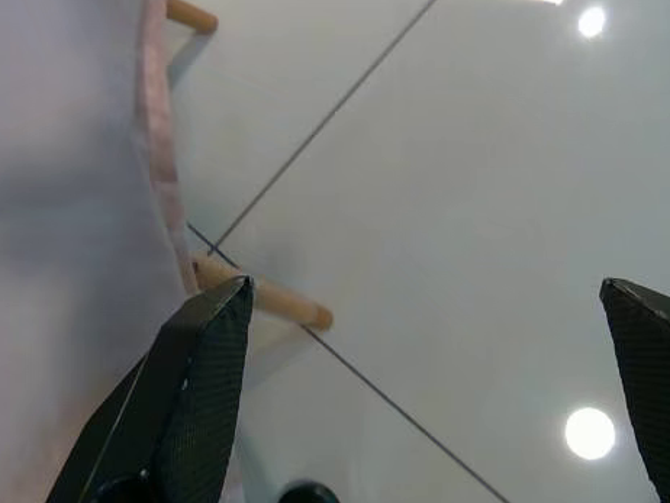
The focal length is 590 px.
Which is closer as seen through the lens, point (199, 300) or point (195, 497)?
point (195, 497)

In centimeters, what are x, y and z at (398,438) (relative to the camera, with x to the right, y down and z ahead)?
(6.7, 19.6, 62.5)

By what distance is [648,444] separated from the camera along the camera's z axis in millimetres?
93

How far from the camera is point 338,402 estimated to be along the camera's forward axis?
639mm

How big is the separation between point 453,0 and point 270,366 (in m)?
0.497

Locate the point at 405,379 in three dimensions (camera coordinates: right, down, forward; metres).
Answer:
(0.076, 0.136, 0.635)

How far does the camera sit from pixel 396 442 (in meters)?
0.624

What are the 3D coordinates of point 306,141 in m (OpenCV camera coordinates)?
(-0.034, -0.134, 0.712)

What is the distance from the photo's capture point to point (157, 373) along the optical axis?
8.3 cm

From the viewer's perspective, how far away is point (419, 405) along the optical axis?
0.627m

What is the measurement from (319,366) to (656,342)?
1.879ft

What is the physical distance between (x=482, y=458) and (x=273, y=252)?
0.317 m

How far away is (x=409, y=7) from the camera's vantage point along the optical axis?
0.724 meters

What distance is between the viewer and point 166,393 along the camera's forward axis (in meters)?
0.079

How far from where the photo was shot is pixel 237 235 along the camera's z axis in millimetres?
690

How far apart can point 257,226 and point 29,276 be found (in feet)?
1.763

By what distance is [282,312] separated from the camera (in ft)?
1.931

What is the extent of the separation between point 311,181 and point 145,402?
627 millimetres

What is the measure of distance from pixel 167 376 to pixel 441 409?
0.578 m
